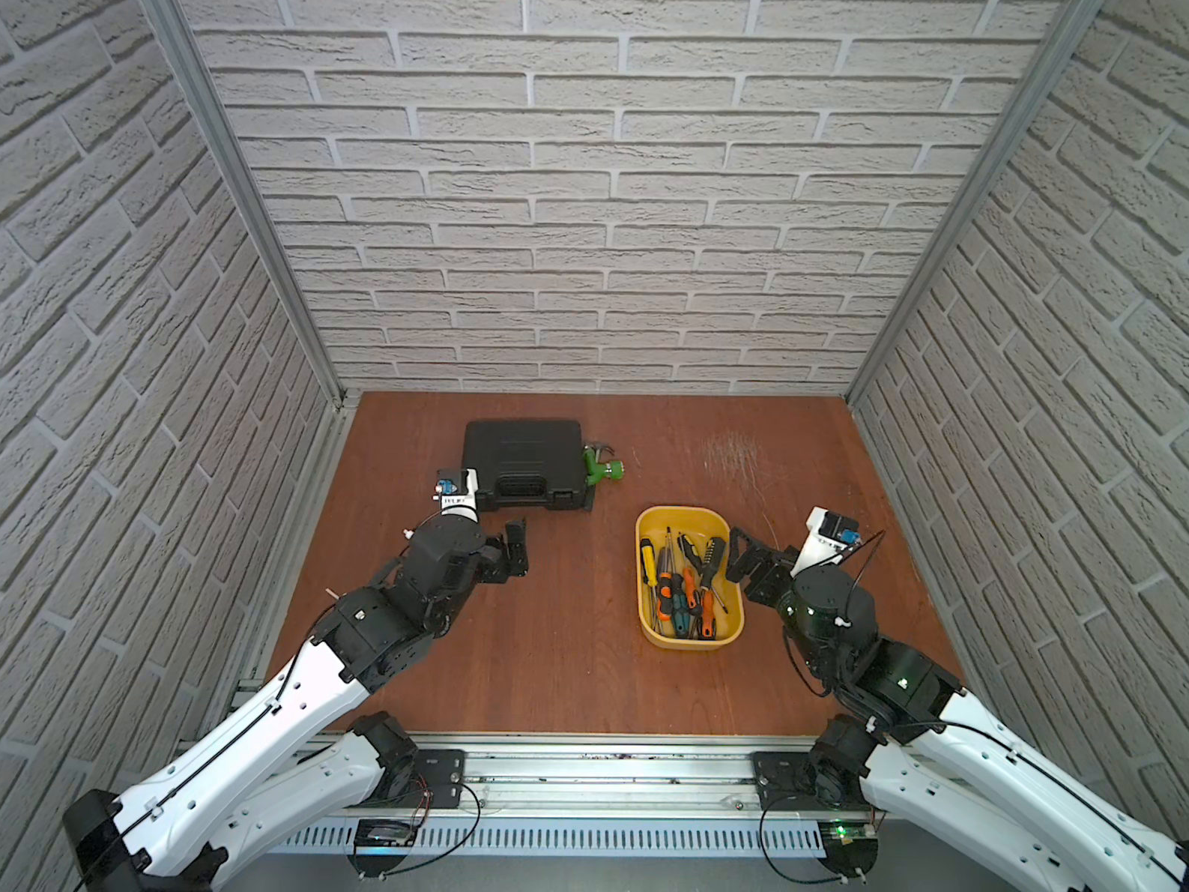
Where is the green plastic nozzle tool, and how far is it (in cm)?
(596, 471), 106.6 cm
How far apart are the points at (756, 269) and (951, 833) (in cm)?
87.5
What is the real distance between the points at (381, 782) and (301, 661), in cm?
26.6
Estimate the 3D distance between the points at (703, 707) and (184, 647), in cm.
77.1
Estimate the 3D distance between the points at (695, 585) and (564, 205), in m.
0.688
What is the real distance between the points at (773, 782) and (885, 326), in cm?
87.7
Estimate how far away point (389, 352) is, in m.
1.185
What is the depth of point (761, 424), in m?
1.190
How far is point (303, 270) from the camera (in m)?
1.032
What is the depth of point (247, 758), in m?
0.425
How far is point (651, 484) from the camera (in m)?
1.085
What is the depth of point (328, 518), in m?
1.033
